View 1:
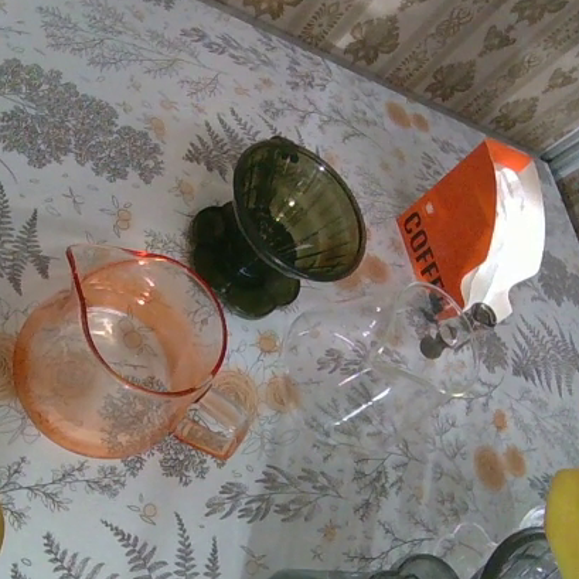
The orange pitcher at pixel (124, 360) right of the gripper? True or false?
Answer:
False
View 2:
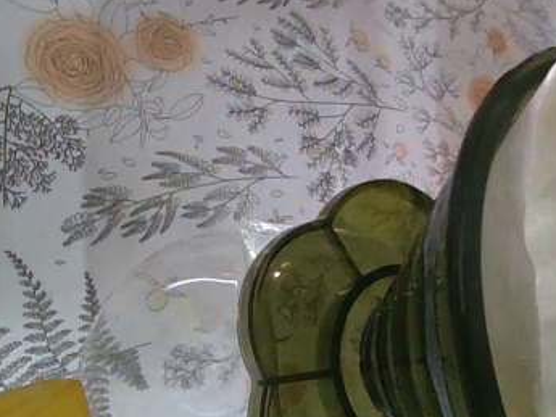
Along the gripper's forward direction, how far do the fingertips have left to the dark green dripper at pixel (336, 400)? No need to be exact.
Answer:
Still 4 cm.
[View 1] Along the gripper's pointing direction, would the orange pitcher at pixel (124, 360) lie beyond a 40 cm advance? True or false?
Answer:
False
